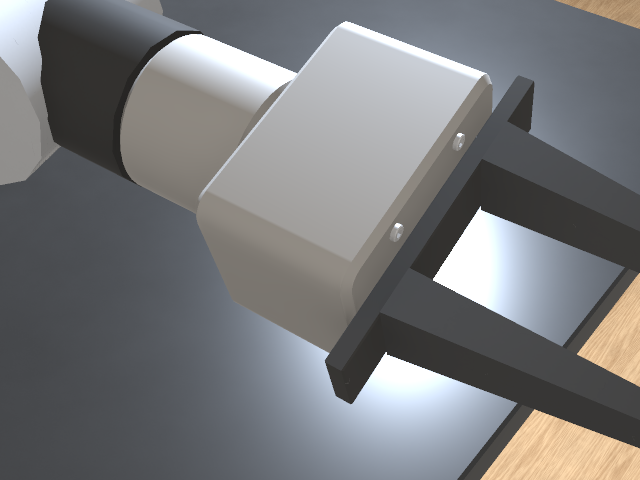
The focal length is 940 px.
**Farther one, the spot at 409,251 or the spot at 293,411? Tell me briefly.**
That would be the spot at 293,411.

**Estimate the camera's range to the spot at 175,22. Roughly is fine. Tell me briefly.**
It's 31 cm away.

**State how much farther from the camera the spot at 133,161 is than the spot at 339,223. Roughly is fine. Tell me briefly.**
5 cm, approximately.

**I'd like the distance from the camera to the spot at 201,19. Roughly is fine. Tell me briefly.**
77 cm from the camera.

